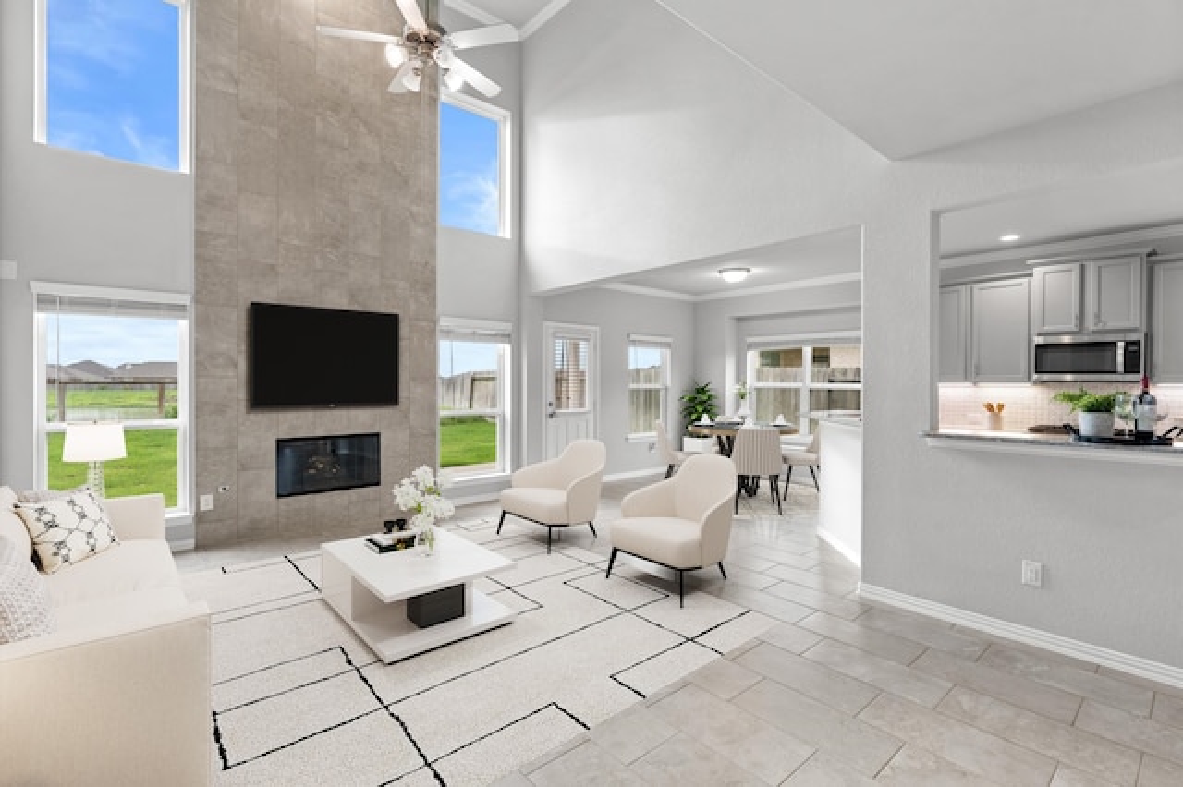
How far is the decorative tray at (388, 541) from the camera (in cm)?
343.6
